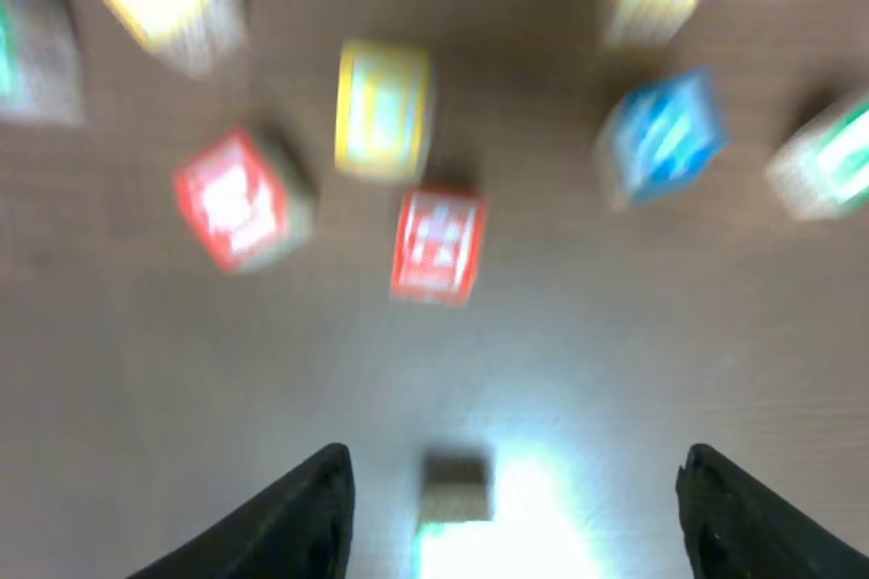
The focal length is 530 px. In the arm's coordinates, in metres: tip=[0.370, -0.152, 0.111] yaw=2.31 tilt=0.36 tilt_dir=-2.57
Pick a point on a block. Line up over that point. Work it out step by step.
Block: pixel (245, 195)
Spot straight below the gripper: (490, 340)
Error right in the image ≈ -0.086 m
Error up in the image ≈ 0.057 m
Image right, in the arm's axes = (cos(yaw), sin(yaw)) = (cos(2.31), sin(2.31)) = (-0.674, 0.739)
Image up, in the arm's axes = (-sin(yaw), cos(yaw)) = (-0.739, -0.674)
Move = error right × image right + error up × image up = -0.086 × (-0.674, 0.739) + 0.057 × (-0.739, -0.674) = (0.016, -0.102) m
Goal = tip + move = (0.370, -0.152) + (0.016, -0.102) = (0.386, -0.254) m
Distance to move = √(0.016² + (-0.102)²) = 0.103 m
Lined up already (within 0.02 m)? 0.103 ≥ 0.02, so no
